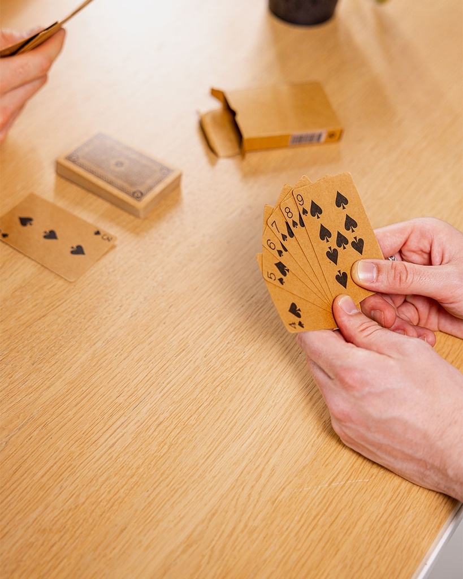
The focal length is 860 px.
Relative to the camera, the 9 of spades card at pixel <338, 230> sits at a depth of 58 centimeters.
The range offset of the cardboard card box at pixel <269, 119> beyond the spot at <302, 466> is 20 centimeters.
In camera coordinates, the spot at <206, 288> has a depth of 64 centimeters.
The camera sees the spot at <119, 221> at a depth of 68 centimeters.
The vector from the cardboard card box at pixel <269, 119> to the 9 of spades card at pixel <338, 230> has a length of 21 centimeters.
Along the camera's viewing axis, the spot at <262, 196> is 72 centimeters out.
